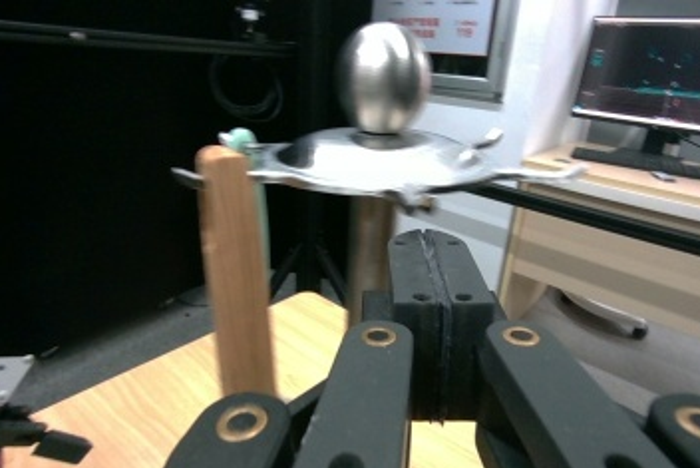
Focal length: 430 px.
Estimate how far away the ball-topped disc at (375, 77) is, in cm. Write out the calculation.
Real size ≈ 3.0 cm
Opposite edges: (339, 77), (430, 77)
Apparent size = 430 − 339 = 91 px
Distance = focal length × real size / apparent size = 430 × 3.0 / 91 = 14.2 cm
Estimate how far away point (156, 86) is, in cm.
133.4
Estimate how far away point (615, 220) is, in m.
1.029
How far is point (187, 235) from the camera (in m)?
1.619
